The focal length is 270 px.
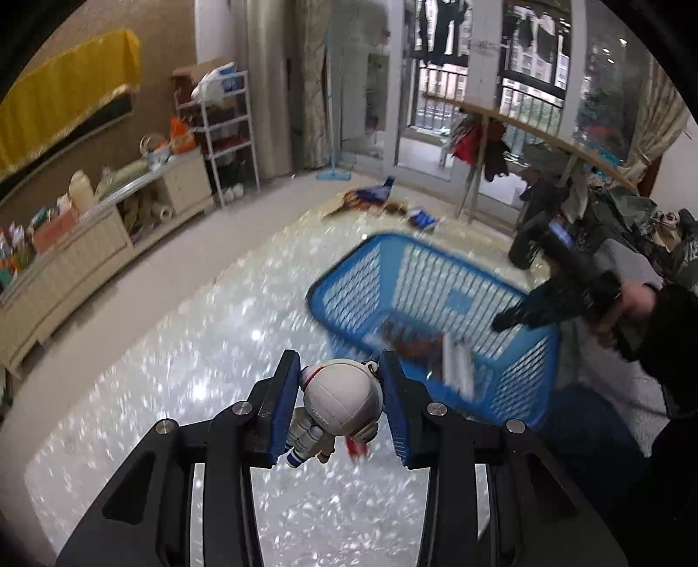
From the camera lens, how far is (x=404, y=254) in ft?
1.20

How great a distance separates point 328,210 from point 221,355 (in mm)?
441

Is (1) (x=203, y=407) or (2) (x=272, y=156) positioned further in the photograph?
(2) (x=272, y=156)

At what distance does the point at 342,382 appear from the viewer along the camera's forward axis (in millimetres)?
103

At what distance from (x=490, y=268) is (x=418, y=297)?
9.84 inches

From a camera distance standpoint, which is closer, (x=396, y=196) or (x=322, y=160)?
(x=396, y=196)

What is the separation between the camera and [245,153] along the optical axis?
5.295ft

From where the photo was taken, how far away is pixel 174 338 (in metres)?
0.39

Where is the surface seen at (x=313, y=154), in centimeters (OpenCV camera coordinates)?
(-22.6, -104.6, 186.5)

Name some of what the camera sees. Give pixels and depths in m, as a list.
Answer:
- bench (174, 371): 0.345 m
- astronaut figurine (338, 404): 0.098 m
- blue basket (349, 278): 0.324 m

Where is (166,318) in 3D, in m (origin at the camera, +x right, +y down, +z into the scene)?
(-0.325, 0.051, 0.414)

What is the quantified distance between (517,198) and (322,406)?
6.802 feet

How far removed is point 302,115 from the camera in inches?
66.42

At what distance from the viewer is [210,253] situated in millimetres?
1265

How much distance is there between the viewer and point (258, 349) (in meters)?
0.38

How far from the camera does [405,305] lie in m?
0.41

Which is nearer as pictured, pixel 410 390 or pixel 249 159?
pixel 410 390

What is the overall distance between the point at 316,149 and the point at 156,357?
6.225ft
